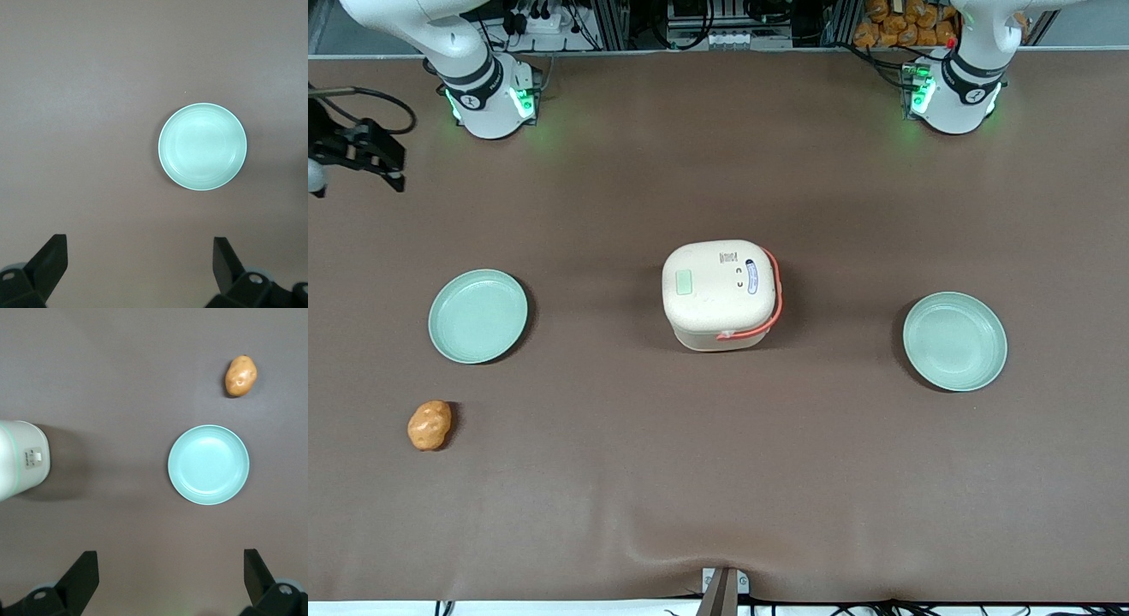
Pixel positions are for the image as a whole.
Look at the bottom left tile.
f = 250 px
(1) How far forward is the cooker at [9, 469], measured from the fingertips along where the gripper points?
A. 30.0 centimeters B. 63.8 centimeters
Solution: A.
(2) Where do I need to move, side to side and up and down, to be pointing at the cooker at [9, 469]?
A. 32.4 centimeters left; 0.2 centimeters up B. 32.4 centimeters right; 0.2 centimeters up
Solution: A.
